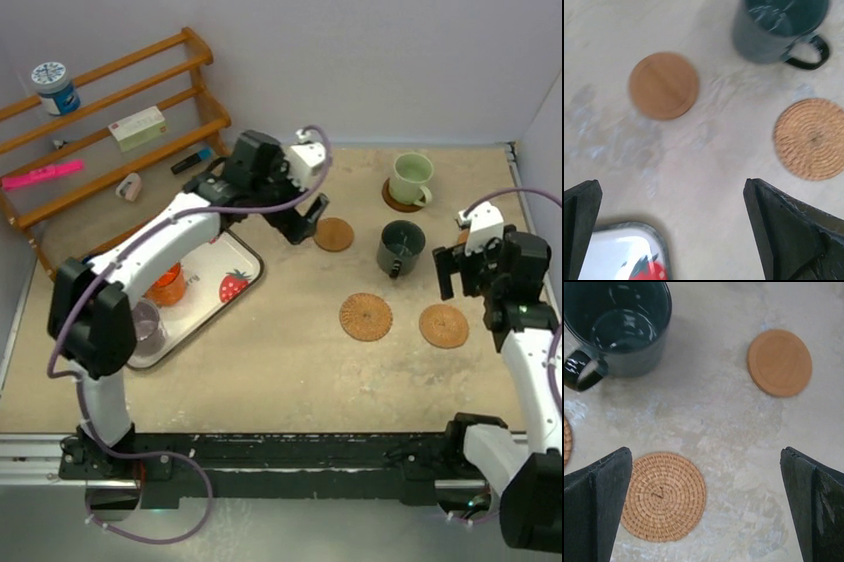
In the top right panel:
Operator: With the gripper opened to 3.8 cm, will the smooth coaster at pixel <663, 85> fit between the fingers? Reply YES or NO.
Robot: NO
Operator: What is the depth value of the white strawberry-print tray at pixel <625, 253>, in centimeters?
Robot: From where the picture was taken, the white strawberry-print tray at pixel <625, 253> is about 31.4 cm away.
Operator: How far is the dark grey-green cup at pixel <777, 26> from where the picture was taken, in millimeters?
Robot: From the lens, the dark grey-green cup at pixel <777, 26> is about 333 mm away.
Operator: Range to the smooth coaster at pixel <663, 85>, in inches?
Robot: Looking through the camera, the smooth coaster at pixel <663, 85> is about 12.9 in away.
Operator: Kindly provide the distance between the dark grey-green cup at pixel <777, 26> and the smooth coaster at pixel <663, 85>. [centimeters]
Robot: The Euclidean distance from the dark grey-green cup at pixel <777, 26> to the smooth coaster at pixel <663, 85> measures 17.2 cm.
